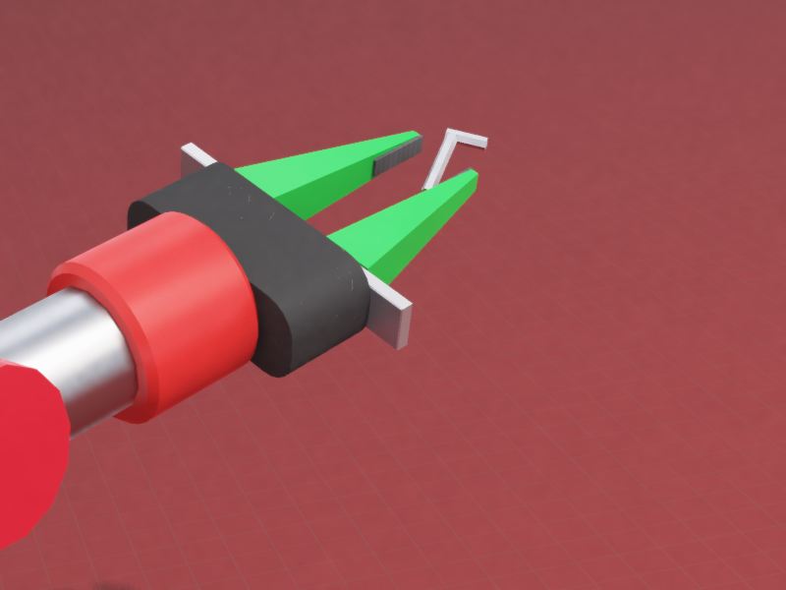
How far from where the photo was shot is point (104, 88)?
2.35 meters

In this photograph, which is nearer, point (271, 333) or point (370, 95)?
point (271, 333)

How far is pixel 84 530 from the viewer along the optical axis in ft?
3.91

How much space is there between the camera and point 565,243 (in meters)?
1.71

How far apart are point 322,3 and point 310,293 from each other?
2212 mm

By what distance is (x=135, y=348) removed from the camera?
0.65 m

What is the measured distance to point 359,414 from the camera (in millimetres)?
1353

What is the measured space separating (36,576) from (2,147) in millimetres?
1038

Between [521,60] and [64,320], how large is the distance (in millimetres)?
1839

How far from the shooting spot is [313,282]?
26.64 inches

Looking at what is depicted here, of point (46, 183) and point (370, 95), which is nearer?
point (46, 183)

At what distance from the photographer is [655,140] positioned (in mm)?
2040

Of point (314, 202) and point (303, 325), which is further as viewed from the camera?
point (314, 202)

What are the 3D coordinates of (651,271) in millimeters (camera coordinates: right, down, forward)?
(228, -20, 1629)

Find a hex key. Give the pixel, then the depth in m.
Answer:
(447, 150), 0.772 m

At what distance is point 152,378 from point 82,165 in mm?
1396

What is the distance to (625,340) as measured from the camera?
1.48 m

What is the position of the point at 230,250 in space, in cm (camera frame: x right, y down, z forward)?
(-5.9, -1.6, 67.3)
